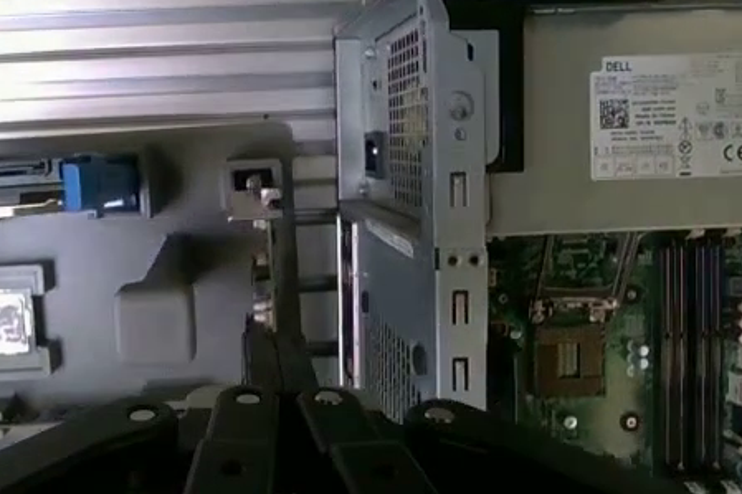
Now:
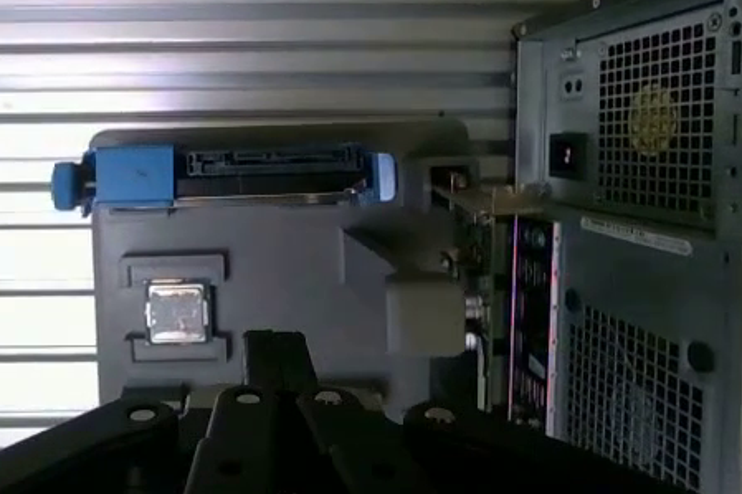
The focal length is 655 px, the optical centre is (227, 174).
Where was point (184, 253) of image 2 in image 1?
[4, 264]
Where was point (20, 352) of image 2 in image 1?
out of view
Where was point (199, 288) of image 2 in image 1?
[19, 298]
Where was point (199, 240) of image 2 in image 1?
[20, 250]
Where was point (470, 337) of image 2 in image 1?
hidden
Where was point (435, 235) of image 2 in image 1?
[260, 238]
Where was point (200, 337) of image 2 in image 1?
[24, 347]
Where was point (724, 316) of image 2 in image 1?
[429, 318]
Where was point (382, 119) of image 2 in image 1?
[204, 124]
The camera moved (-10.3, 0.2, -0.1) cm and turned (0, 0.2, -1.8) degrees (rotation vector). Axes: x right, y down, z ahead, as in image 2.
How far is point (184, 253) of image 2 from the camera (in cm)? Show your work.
Match in image 1: (4, 264)
Lens distortion: small
Without the rotation = (4, 264) rotated by (0, -0.2, 1.8) degrees = (-1, 257)
Parallax in x = -1 - 184 = -185 px
Pixels from centre = -1 - 227 = -228 px
Depth = (focal length * move right - pixels from centre * move ahead) / parallax = (655 * (-10.3) - (-228) * (-0.1)) / (-185) = (-6746.5 - 22.8) / (-185) = -6769.3 / (-185) = 36.6 cm
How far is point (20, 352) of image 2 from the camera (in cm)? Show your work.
Match in image 1: out of view, so can't triangulate
Depth by eye ≈ 38.1 cm
